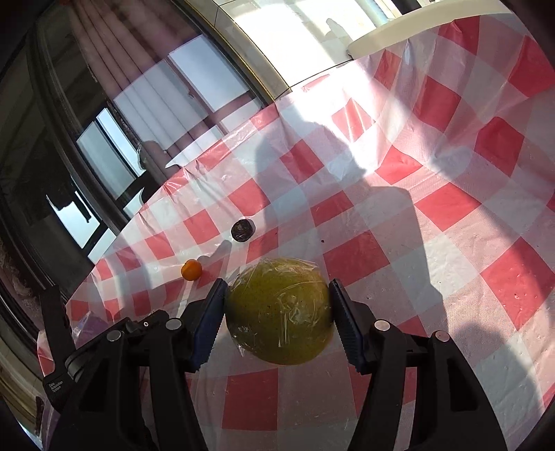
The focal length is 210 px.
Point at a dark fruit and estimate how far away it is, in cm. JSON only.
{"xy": [242, 230], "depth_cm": 36.1}
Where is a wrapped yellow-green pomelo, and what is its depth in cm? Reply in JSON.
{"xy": [279, 308], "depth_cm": 9.8}
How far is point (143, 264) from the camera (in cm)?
41.3
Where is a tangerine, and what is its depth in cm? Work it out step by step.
Pixel: (190, 269)
Opposite edges: (191, 258), (191, 281)
Apparent span = 281 - 258 = 23 px
Physical span ≈ 4.1 cm
Depth = focal length × physical span / apparent span = 210 × 4.1 / 23 = 37.4 cm
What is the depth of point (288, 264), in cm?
12.3
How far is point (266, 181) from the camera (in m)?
0.352
